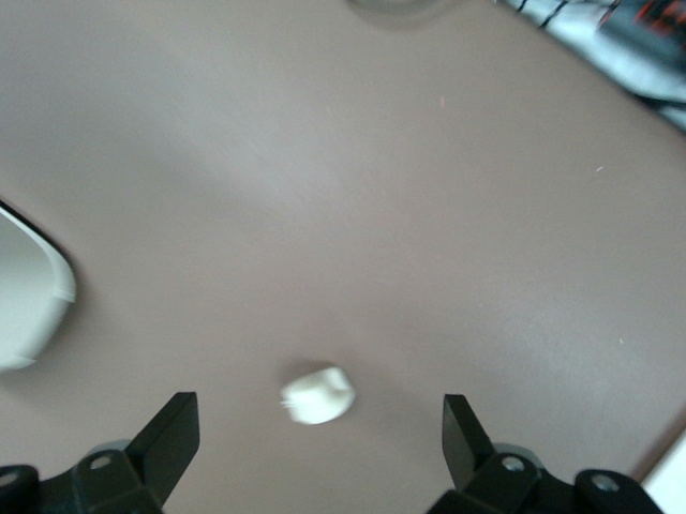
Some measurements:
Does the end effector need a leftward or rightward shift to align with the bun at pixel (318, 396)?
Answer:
left
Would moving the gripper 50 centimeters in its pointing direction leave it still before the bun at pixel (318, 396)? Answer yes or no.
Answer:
no
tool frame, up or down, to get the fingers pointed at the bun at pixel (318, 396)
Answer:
down
